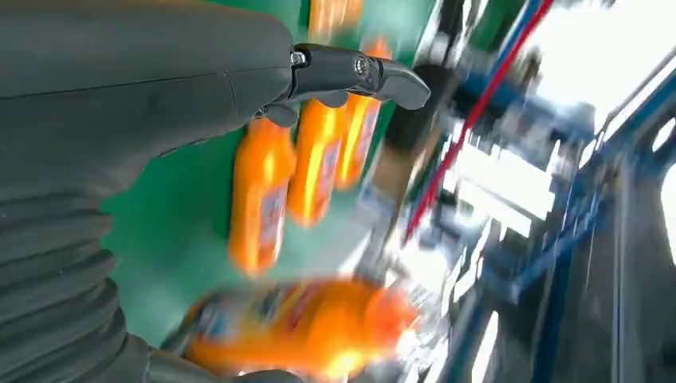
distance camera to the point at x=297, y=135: 21.1 in
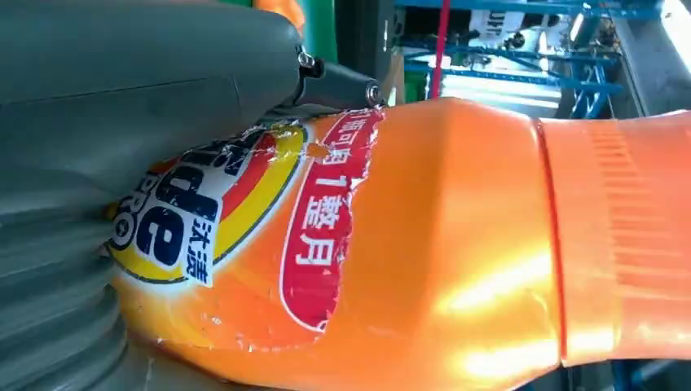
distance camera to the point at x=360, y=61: 32.9 in
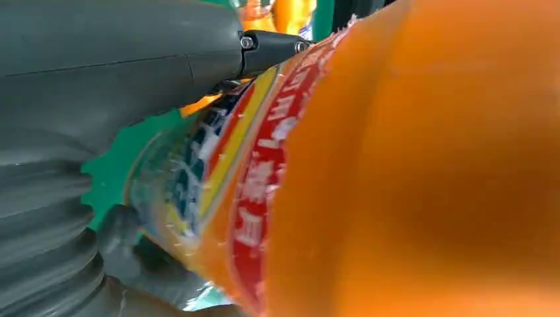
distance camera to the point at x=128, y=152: 12.4 in
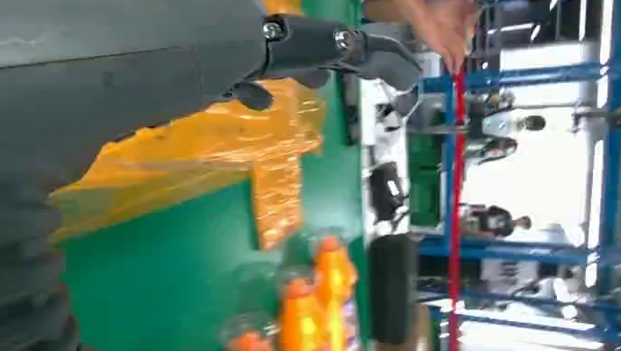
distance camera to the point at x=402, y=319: 36.6 in
